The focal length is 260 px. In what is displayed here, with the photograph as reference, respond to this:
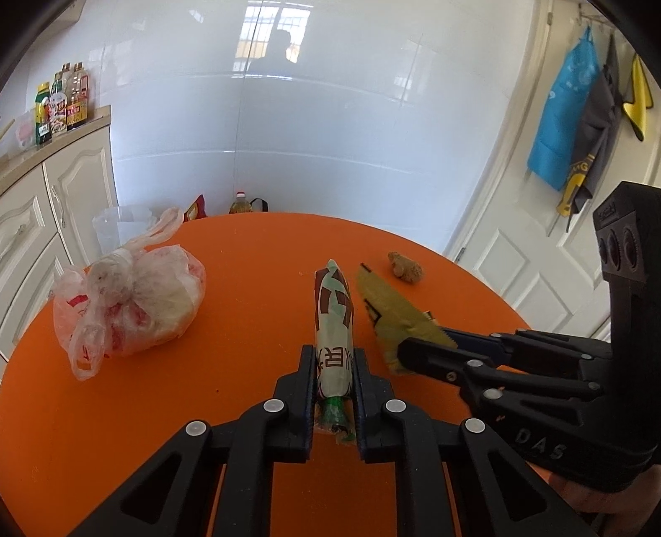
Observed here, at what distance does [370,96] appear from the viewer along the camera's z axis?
2.518 feet

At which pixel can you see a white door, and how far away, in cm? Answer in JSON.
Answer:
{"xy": [535, 264], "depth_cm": 89.5}

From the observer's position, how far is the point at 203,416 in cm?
9.7

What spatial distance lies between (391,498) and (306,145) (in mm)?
929

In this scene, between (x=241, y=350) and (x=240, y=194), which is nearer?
(x=241, y=350)

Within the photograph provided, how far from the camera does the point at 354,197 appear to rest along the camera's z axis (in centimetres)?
102.6

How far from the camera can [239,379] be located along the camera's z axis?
119 mm

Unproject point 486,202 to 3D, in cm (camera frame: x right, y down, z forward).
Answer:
(79.6, -34.5, 115.3)

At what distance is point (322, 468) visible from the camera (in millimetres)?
91

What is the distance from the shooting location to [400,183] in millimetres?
1030

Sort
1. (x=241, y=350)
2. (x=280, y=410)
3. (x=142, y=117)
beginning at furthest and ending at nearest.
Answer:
(x=142, y=117) → (x=241, y=350) → (x=280, y=410)

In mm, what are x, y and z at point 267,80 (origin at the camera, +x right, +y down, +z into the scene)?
(-197, -593, 656)

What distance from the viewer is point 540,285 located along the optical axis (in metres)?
0.870

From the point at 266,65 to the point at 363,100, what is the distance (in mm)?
349

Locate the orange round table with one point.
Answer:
(255,264)

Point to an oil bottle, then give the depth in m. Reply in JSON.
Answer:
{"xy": [240, 203], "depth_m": 0.866}

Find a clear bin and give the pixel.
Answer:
(117, 222)

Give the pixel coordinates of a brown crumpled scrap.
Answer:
(406, 267)

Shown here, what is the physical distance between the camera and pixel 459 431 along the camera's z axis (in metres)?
0.058

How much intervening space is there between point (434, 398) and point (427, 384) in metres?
0.010

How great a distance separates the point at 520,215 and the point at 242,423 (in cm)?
130.3

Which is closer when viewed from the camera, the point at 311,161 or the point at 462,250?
the point at 311,161
